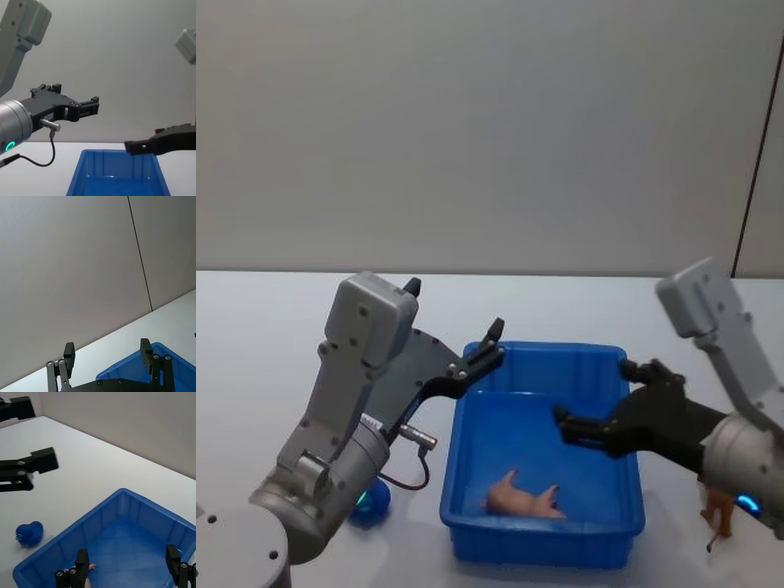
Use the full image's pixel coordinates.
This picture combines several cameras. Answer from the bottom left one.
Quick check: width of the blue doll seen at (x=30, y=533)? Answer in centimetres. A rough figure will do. 5
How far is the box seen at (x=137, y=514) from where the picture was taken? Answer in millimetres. 380
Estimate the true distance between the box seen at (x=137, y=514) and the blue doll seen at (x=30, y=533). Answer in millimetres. 206
